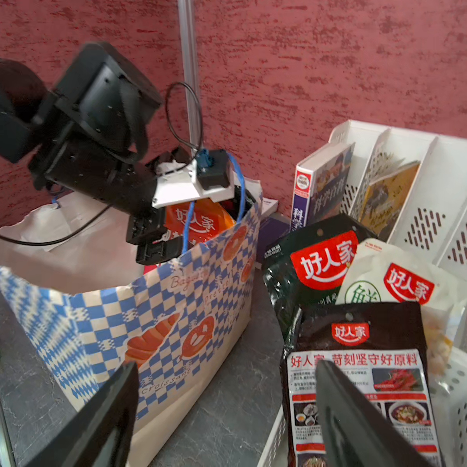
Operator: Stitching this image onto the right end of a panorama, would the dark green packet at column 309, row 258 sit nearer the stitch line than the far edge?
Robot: No
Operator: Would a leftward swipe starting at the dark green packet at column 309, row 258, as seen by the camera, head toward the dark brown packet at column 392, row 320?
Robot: No
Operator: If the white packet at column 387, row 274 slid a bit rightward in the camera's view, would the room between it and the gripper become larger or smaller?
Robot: Larger
